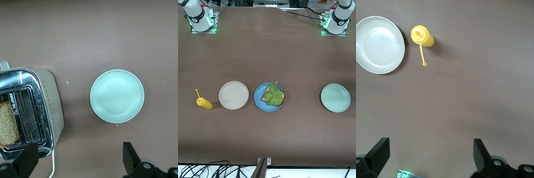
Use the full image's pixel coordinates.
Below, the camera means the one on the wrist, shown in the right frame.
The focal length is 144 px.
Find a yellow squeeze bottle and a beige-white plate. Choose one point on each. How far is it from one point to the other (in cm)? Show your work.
Yellow squeeze bottle: at (422, 35), depth: about 37.0 cm
Beige-white plate: at (378, 44), depth: about 52.4 cm
Difference in the image plane: about 18.3 cm
Depth difference = 52.4 - 37.0 = 15.4 cm
Straight-line distance = sqrt(difference in the image plane^2 + depth difference^2) = sqrt(18.3^2 + 15.4^2) = 23.9 cm
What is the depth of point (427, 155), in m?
0.62
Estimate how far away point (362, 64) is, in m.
0.53
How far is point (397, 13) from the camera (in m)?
0.50
